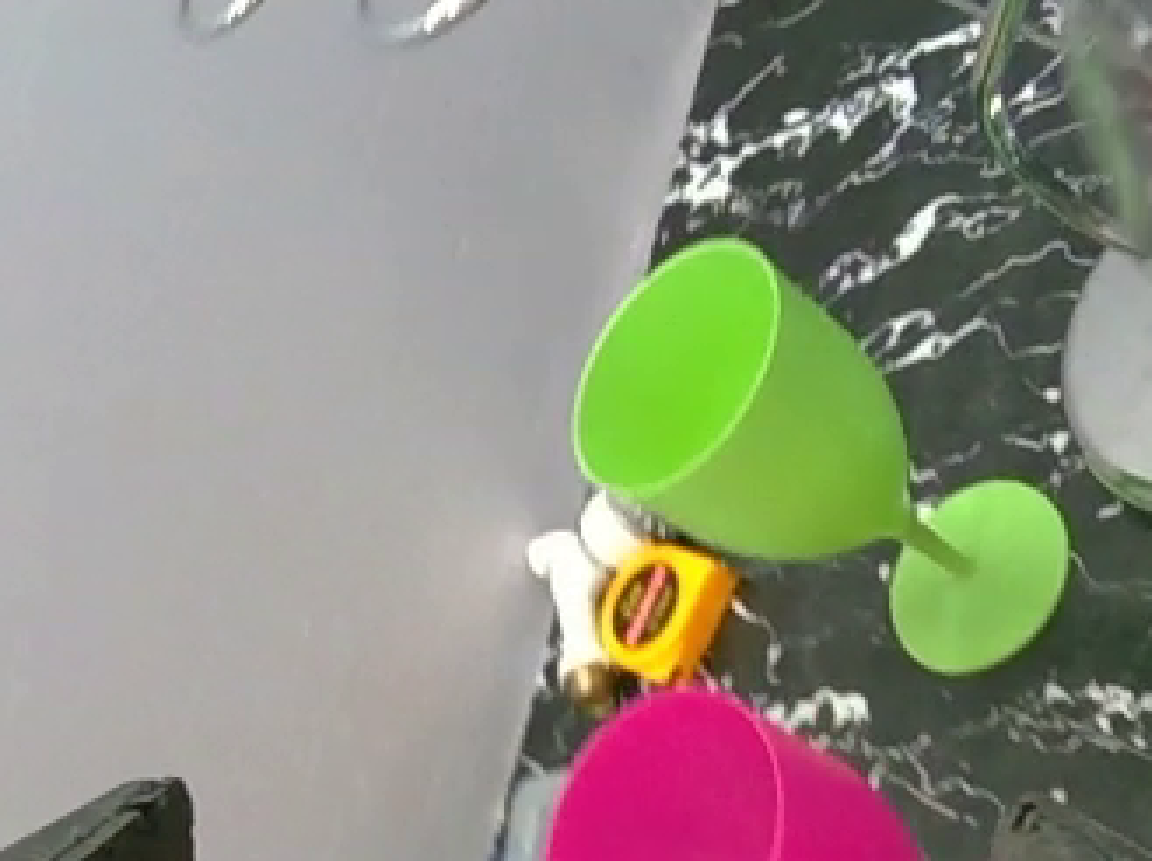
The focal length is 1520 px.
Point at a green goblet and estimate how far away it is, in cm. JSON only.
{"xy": [744, 439], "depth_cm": 42.7}
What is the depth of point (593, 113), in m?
0.774
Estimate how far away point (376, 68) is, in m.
0.688
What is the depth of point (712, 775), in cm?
42.0
